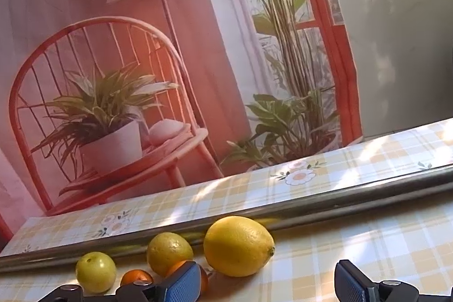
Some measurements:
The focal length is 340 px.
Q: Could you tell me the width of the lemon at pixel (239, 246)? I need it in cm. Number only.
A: 5.9
